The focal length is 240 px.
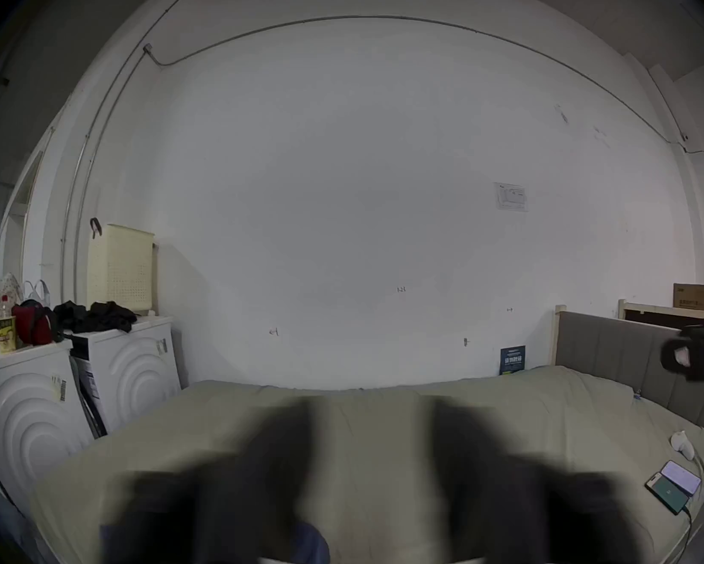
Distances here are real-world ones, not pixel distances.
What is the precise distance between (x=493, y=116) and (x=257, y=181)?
1.52 meters

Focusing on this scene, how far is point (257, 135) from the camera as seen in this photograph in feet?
4.02

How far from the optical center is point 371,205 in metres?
1.19

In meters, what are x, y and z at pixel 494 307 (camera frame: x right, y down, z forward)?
(0.767, 0.130, 1.152)

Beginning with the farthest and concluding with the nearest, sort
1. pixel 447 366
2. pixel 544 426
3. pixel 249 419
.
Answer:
pixel 447 366 → pixel 249 419 → pixel 544 426

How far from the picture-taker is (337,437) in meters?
0.68

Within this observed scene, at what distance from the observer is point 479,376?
1.15 metres

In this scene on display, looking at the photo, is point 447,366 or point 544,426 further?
point 447,366

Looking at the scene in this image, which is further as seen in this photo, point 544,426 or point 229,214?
point 229,214

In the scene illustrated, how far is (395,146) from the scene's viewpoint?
3.902 feet

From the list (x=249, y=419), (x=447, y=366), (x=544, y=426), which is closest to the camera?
(x=544, y=426)

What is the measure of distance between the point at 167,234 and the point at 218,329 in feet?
2.33

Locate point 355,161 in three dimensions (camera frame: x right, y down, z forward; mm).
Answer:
(8, -641, 1196)

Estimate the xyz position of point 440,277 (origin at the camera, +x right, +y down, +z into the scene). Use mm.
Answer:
(443, -24, 1168)

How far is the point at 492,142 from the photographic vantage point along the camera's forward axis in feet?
3.82

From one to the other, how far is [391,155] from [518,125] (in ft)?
3.20

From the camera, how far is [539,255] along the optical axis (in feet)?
3.73

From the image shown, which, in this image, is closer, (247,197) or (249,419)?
(249,419)

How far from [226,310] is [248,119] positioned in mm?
1168

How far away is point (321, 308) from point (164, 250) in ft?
3.61

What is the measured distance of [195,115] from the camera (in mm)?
1259

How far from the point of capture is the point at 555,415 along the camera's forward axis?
1.865 feet

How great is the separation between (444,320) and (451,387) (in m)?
0.34
